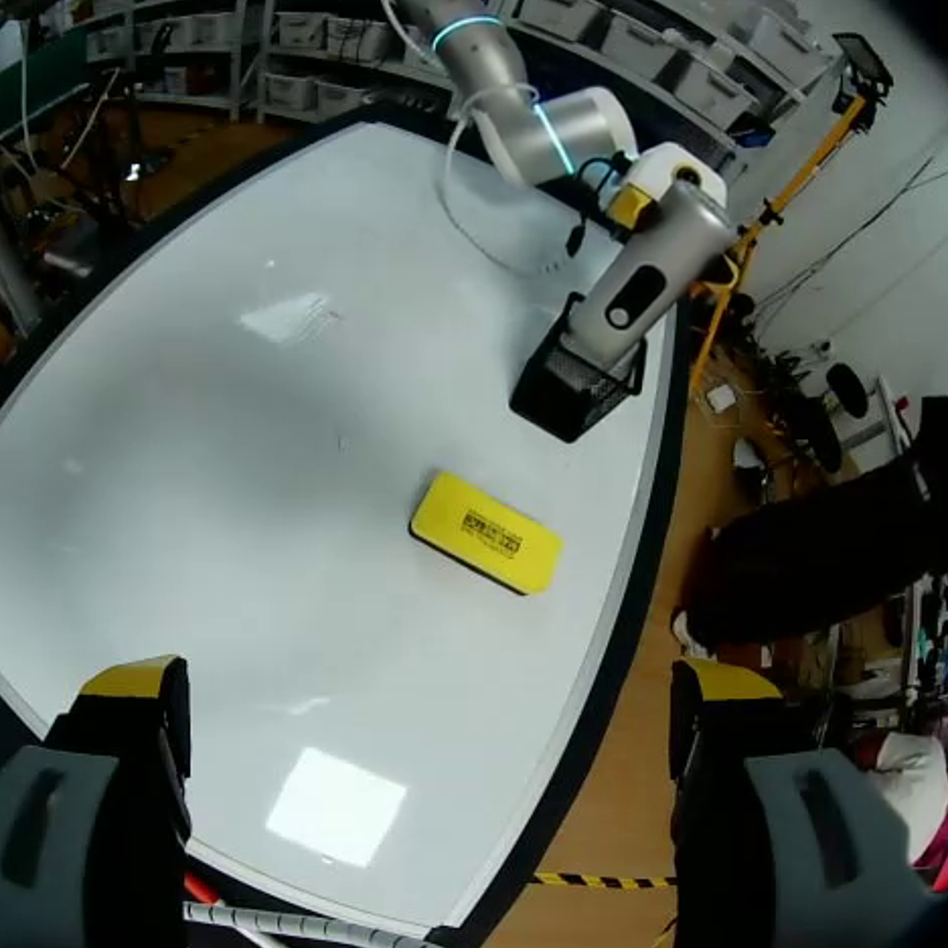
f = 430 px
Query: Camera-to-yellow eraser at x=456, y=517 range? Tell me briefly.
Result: Depth: 30.1 centimetres.
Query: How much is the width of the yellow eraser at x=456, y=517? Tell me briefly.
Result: 5.1 centimetres, roughly.
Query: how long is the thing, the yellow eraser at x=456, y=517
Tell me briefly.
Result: 10.8 centimetres, roughly.
